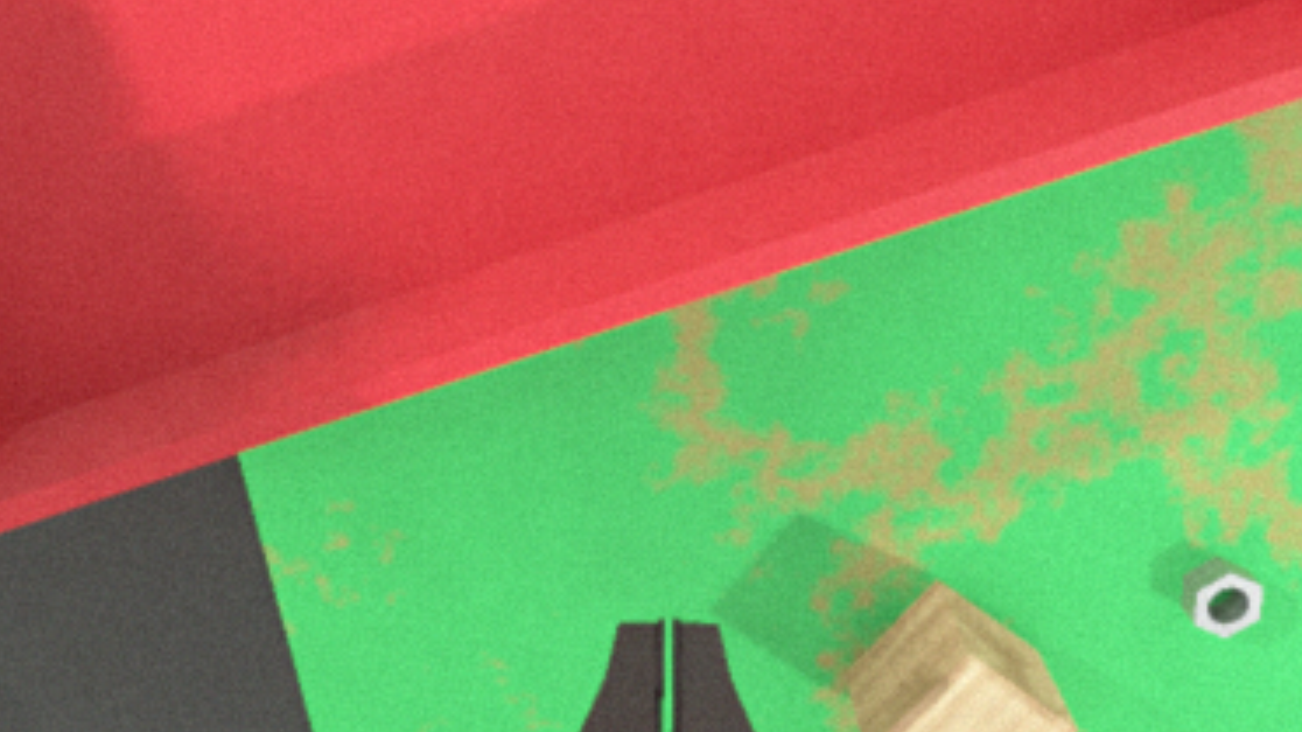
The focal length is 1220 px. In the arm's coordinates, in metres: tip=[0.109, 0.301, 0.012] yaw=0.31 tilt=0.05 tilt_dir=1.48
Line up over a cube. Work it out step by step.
Cube: pixel (957, 705)
Where the gripper would land: (664, 495)
Offset right in the image ≈ 0.039 m
Offset up in the image ≈ -0.021 m
Image right, in the arm's axes = (cos(yaw), sin(yaw)) = (cos(0.31), sin(0.31)) = (0.952, 0.305)
Image up, in the arm's axes = (-sin(yaw), cos(yaw)) = (-0.305, 0.952)
Move = offset right · image right + offset up · image up = 0.039 · (0.952, 0.305) + (-0.021) · (-0.305, 0.952) = (0.044, -0.008) m
New position = tip + move = (0.109, 0.301) + (0.044, -0.008) = (0.153, 0.293) m
Length of the move = √(0.044² + (-0.008)²) = 0.045 m
Lined up before moving (within 0.02 m)? 0.045 ≥ 0.02, so no
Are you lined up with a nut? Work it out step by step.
Nut: pixel (1226, 611)
Where the gripper would land: (664, 495)
Offset right in the image ≈ 0.084 m
Offset up in the image ≈ -0.019 m
Image right, in the arm's axes = (cos(yaw), sin(yaw)) = (cos(0.31), sin(0.31)) = (0.952, 0.305)
Image up, in the arm's axes = (-sin(yaw), cos(yaw)) = (-0.305, 0.952)
Move = offset right · image right + offset up · image up = 0.084 · (0.952, 0.305) + (-0.019) · (-0.305, 0.952) = (0.086, 0.008) m
New position = tip + move = (0.109, 0.301) + (0.086, 0.008) = (0.195, 0.309) m
Length of the move = √(0.086² + 0.008²) = 0.086 m
Lined up (within 0.02 m)? 0.086 ≥ 0.02, so no
